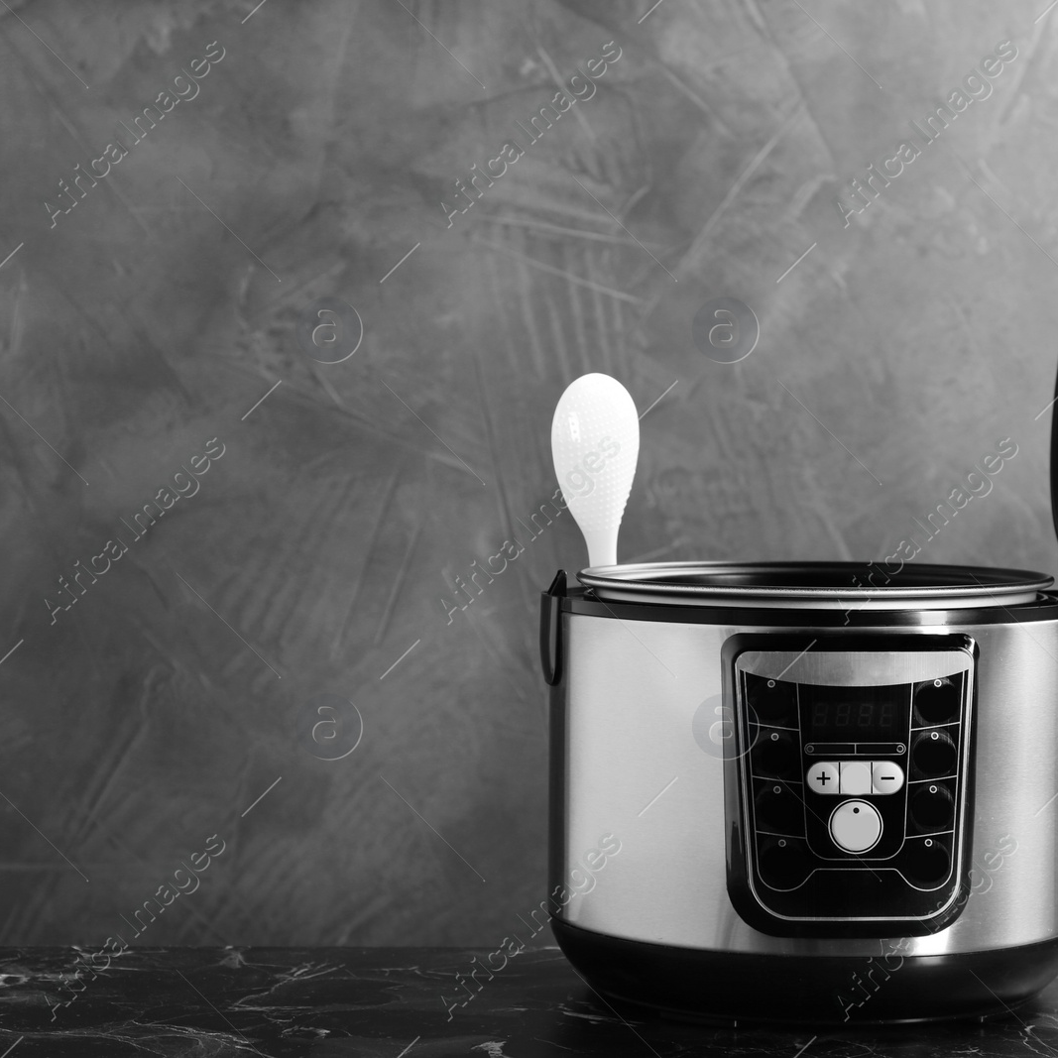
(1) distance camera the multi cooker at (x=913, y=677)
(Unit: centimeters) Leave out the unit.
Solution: 104.8
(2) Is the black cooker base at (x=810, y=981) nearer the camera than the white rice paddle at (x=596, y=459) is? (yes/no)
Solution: Yes.
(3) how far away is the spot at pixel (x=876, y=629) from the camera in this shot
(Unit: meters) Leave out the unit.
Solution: 1.046
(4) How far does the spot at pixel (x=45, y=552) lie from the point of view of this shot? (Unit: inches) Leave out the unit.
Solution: 53.9
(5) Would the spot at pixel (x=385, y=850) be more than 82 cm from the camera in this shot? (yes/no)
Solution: Yes.
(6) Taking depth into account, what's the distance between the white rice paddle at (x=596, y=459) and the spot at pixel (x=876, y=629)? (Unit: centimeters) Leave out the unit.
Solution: 24.6
